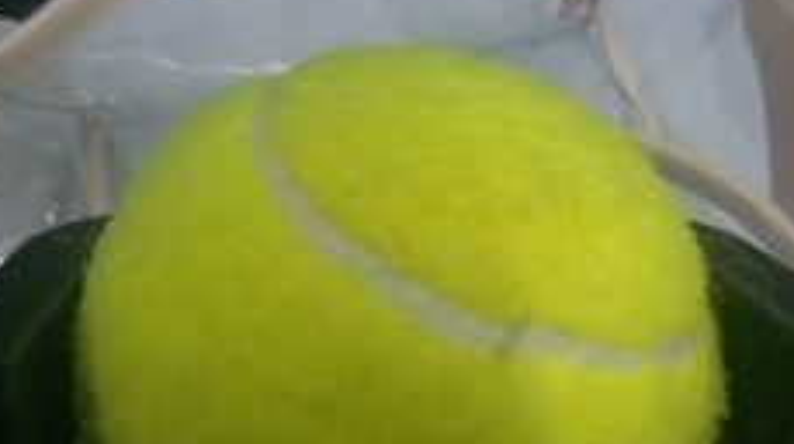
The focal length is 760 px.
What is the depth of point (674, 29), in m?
0.35
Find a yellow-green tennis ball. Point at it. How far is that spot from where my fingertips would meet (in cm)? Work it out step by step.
Where the fingertips would meet: pixel (380, 324), depth ≈ 11.2 cm
Yellow-green tennis ball: pixel (397, 324), depth ≈ 6.4 cm
Ahead = object depth - fingertip depth = 6.4 - 11.2 = -4.8 cm
Right of the fingertips ≈ -0.2 cm
Down from the fingertips ≈ -0.3 cm
Total distance = √(ahead² + right² + down²) = √((-4.8)² + (-0.2)² + (-0.3)²) = 4.8 cm
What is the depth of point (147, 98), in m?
0.36
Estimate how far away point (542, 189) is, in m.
0.07
